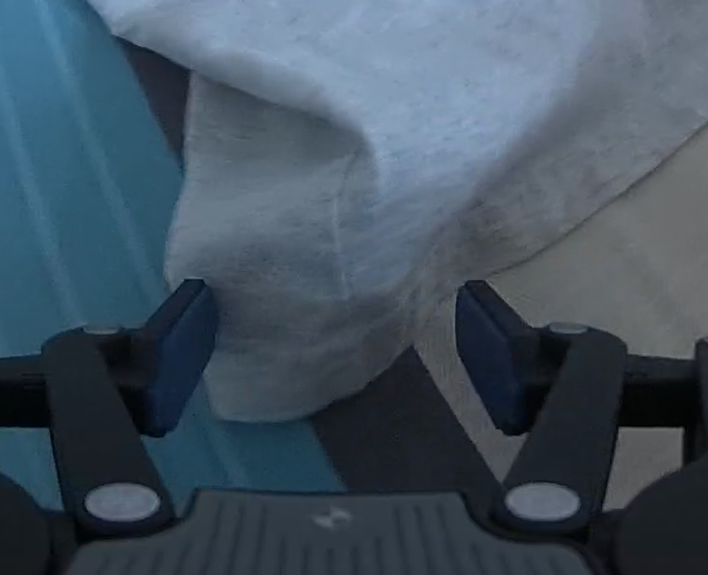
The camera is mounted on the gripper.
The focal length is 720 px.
**how far apart the point at <674, 199> and the point at <41, 180>
Use cm. Number only.**
18.7

**how far apart the point at <194, 470> and the point at <536, 506>
Use cm. Number only.**
11.2

**how far apart the point at <556, 299> and the point at <105, 189>
Use cm. Number only.**
12.9

**28 cm: is the point at <556, 299> farther than that from the camera?**
No

**I want to know how far the point at <194, 470> is from the camera. Use cm. Number only.**
16.2

**Which is further into the scene, the point at <146, 505> or the point at <41, 180>?**
point at <41, 180>

